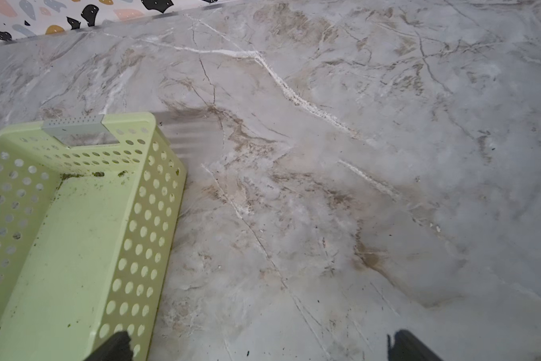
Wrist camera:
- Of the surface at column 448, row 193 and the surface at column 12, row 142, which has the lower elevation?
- The surface at column 448, row 193
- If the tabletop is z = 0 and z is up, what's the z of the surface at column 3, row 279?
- 17 millimeters
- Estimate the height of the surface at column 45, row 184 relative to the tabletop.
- 18 millimeters
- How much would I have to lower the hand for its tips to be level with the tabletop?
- 148 millimeters
